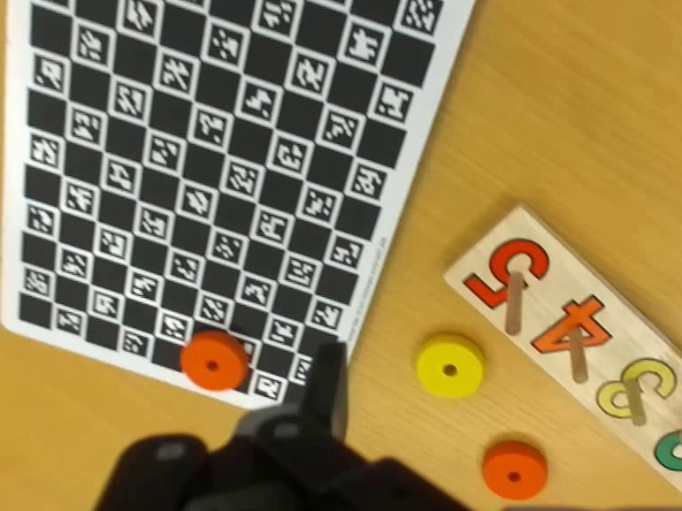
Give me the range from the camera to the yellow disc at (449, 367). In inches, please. I'd estimate 13.7 inches.
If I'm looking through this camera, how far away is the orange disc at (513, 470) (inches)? Its depth is about 14.0 inches.
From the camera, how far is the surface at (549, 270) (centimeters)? Roughly 30.1 centimeters from the viewpoint.
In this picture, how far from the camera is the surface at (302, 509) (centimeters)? Roughly 10.4 centimeters.
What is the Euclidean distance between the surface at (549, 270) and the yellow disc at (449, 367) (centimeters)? Roughly 8.1 centimeters.
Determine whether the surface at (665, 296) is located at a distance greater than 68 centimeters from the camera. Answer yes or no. No.
